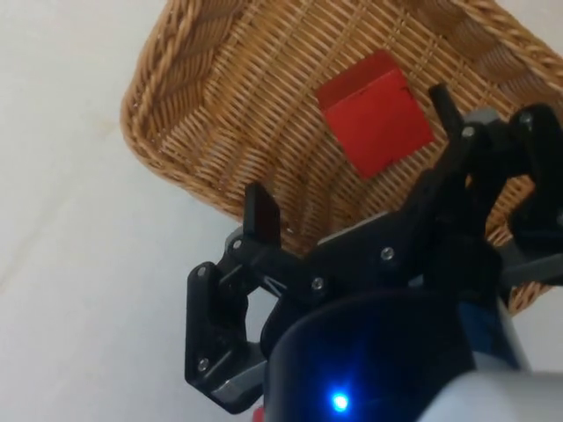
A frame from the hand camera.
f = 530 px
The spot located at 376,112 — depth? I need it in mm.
304 mm

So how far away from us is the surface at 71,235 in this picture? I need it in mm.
423 mm

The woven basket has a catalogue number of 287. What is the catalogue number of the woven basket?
287

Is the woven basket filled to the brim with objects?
No, it isn't

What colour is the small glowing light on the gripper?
Blue

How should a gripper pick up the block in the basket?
Grip it gently on two opposite sides and lift it straight up clear of the basket's rim.

